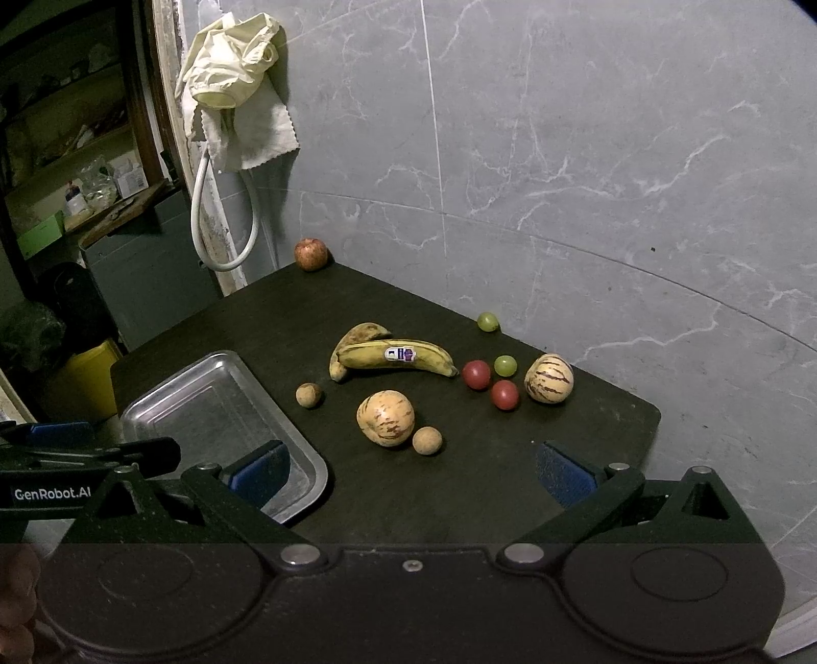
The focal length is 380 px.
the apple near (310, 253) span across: 67 mm
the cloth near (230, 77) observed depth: 455 mm
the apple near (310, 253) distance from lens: 677 mm
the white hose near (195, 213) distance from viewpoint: 661 mm
